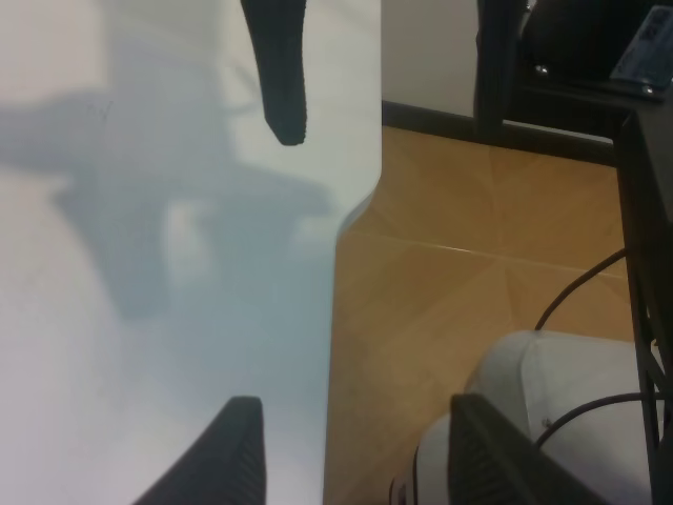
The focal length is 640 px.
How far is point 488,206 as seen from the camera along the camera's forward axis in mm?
1374

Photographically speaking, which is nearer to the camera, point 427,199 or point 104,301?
point 104,301

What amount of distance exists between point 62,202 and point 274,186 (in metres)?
0.102

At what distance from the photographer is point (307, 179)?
0.342 meters

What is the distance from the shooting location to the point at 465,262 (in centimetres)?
127.6

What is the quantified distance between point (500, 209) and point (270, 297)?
1.147 meters

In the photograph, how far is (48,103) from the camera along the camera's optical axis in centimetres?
33.3

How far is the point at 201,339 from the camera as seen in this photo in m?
0.281

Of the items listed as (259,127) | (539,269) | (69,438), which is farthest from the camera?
(539,269)

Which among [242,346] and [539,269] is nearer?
[242,346]

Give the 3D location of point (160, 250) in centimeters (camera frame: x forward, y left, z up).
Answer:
(30.0, 8.2, -0.1)

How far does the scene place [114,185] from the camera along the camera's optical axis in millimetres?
315

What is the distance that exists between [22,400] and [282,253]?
5.02 inches

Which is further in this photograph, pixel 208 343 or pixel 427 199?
pixel 427 199

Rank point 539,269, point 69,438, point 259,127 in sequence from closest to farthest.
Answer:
point 69,438, point 259,127, point 539,269

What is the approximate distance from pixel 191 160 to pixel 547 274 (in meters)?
1.099

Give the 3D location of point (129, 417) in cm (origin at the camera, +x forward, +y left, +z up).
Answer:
(25.7, 8.2, -6.7)

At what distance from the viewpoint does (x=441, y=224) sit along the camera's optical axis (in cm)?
131.7

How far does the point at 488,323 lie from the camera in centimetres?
120.8

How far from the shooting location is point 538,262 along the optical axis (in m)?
1.317

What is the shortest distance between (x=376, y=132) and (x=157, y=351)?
18.0cm

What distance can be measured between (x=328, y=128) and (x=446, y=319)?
877 millimetres

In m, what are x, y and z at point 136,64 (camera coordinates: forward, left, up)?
(0.361, 0.111, 0.103)
